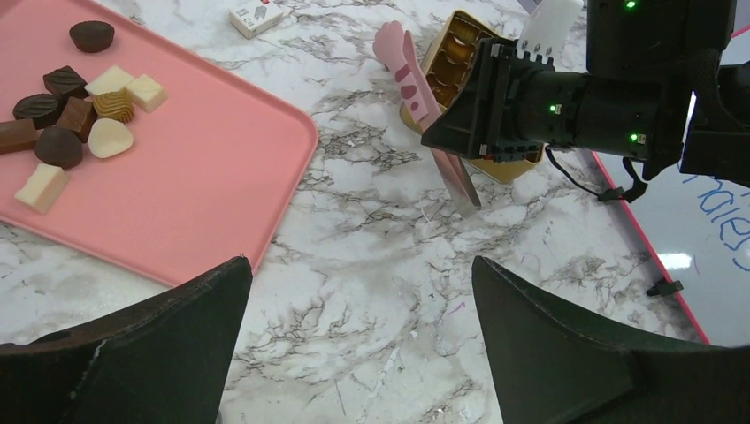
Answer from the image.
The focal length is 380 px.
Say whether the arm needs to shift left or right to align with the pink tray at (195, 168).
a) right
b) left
b
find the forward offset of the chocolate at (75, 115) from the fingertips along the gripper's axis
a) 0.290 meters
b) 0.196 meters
b
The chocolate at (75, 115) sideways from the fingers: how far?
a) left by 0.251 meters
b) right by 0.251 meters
a
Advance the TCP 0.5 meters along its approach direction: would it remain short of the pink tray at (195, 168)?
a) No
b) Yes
a
